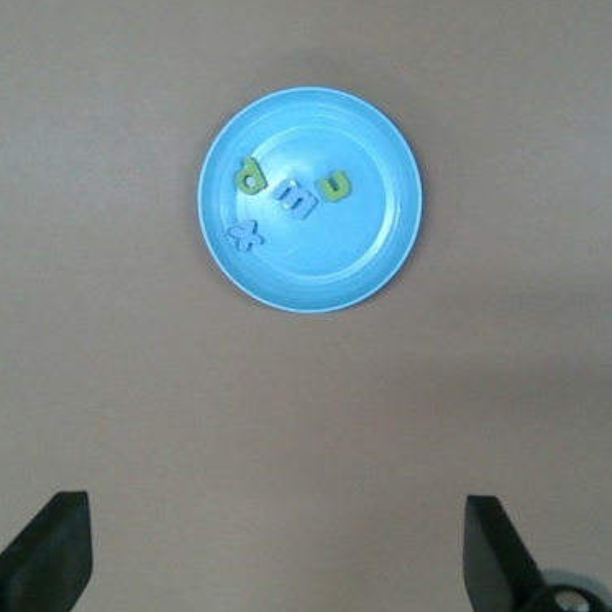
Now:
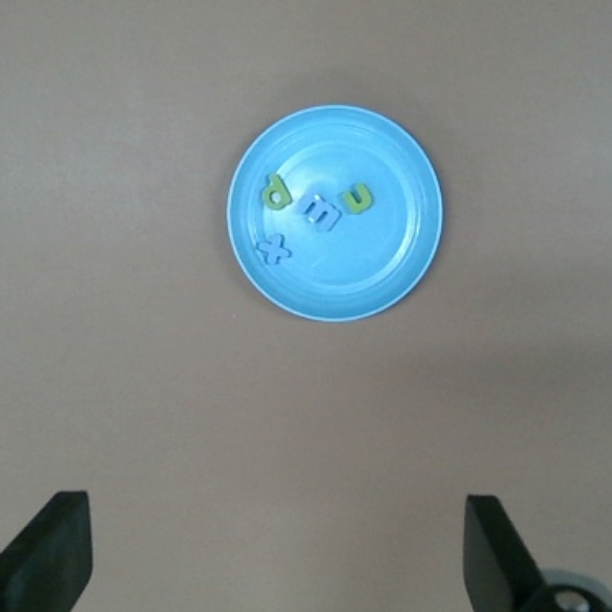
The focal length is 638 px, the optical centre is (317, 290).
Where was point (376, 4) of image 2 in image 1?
out of view
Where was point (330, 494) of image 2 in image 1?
[295, 492]
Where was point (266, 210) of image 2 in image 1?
[240, 195]
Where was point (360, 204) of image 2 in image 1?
[337, 192]
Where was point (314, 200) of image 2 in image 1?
[289, 186]
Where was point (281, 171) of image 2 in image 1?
[256, 154]
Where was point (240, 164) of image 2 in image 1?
[214, 145]
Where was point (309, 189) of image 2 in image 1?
[285, 174]
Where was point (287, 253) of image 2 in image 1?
[260, 240]
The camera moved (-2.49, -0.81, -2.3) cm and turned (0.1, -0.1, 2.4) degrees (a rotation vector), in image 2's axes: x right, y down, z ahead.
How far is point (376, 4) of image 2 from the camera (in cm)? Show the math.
Match in image 1: out of view, so can't triangulate
Estimated depth ≈ 59.2 cm
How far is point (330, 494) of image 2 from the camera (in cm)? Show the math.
Match in image 1: (295, 492)
Lens distortion: small
Corrected for the turn = (295, 492) rotated by (-0.1, 0.1, -2.4) degrees = (305, 494)
Shift in x = 305 - 330 = -25 px
Pixels from centre = 305 - 317 = -12 px
Depth = (focal length · move right - pixels from centre · move ahead) / shift = (638 · (-2.49) - (-12) · (-2.3)) / (-25) = (-1588.62 - 27.6) / (-25) = -1616.22 / (-25) = 64.6 cm
